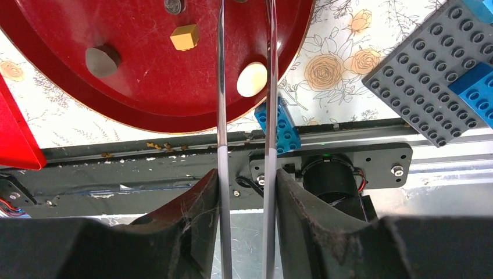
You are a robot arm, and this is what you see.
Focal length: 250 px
My fingers vs the round red plate at (158, 96): how far apart, left to right?
left 107 millimeters
My fingers vs the grey baseplate at (444, 49): how far apart, left to right?
right 179 millimeters
